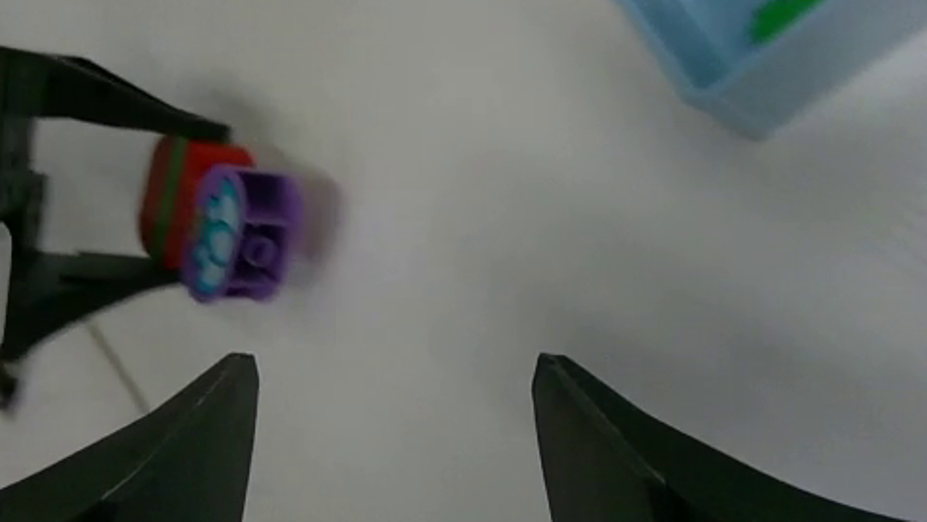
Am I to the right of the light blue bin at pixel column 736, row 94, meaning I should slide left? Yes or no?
No
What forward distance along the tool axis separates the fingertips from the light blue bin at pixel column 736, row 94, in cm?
8.5
